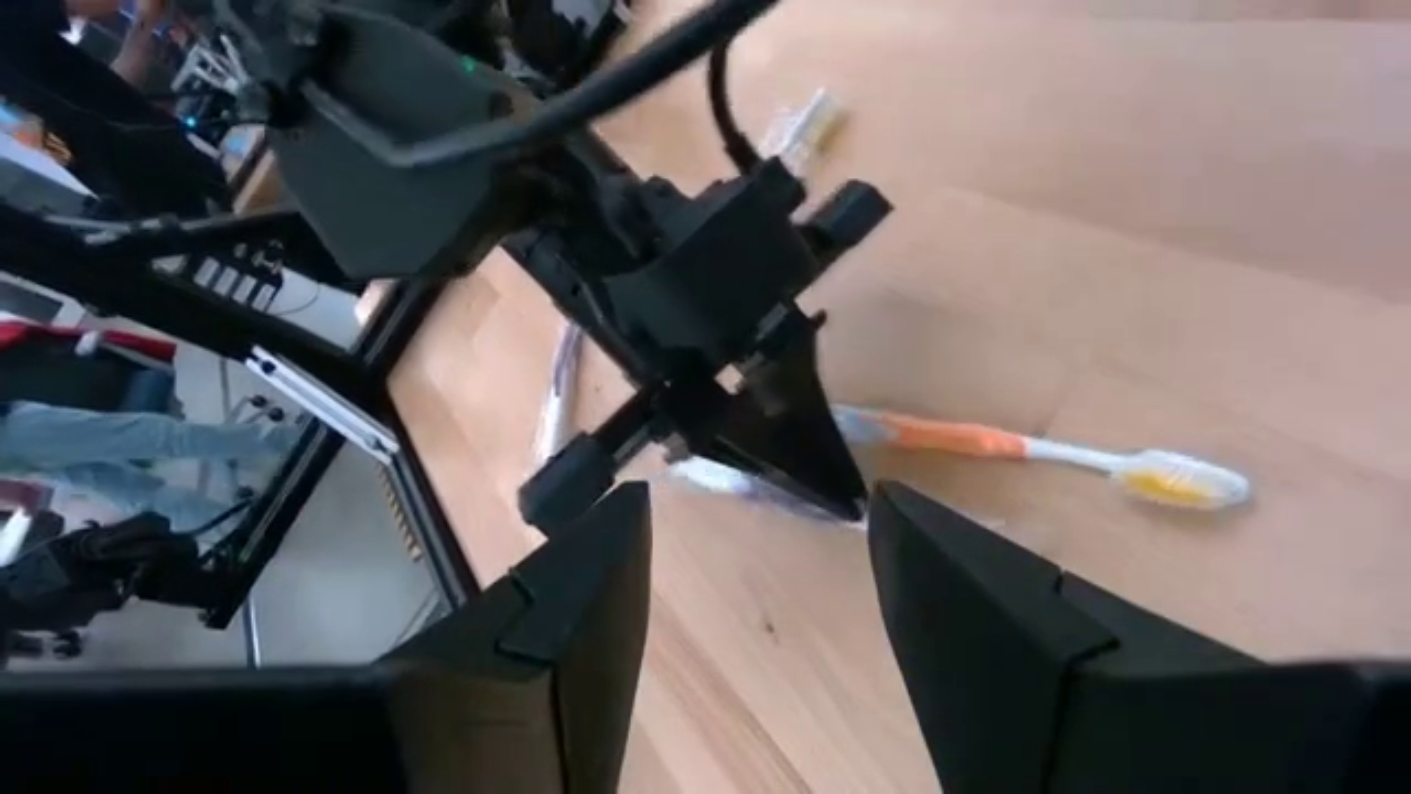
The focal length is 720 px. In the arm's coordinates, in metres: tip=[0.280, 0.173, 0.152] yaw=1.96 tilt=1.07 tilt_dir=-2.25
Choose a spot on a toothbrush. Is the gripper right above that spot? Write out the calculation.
Toothbrush: pixel (1158, 475)
Spot straight below the gripper: (1099, 654)
Error right in the picture ≈ 0.030 m
Error up in the picture ≈ 0.050 m
Picture right, in the arm's axes = (cos(yaw), sin(yaw)) = (cos(1.96), sin(1.96)) = (-0.379, 0.925)
Picture up, in the arm's axes = (-sin(yaw), cos(yaw)) = (-0.925, -0.379)
Move = error right × picture right + error up × picture up = 0.030 × (-0.379, 0.925) + 0.050 × (-0.925, -0.379) = (-0.058, 0.009) m
Target = tip + move = (0.280, 0.173) + (-0.058, 0.009) = (0.222, 0.182) m
Length of the move = √((-0.058)² + 0.009²) = 0.059 m
Lined up (within 0.02 m)? 0.059 ≥ 0.02, so no
